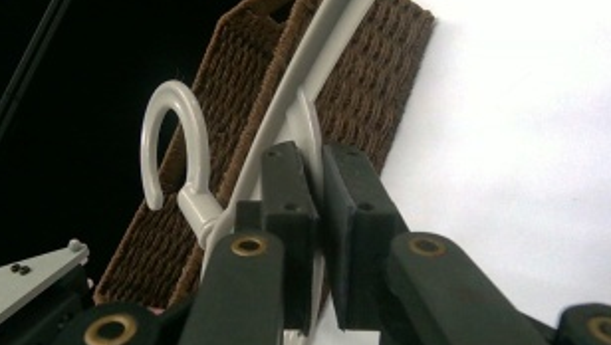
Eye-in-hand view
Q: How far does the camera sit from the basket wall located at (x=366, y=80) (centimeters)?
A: 34.3 cm
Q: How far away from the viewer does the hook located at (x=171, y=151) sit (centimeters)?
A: 52.1 cm
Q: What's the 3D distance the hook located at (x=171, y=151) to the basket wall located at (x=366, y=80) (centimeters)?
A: 28.1 cm
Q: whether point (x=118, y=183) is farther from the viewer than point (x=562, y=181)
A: yes
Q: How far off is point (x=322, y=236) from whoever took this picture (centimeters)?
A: 9.7 cm
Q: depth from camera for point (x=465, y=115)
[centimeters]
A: 30.9 cm
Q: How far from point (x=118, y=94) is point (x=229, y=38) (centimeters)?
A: 68.2 cm
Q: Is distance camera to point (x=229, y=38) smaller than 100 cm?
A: yes
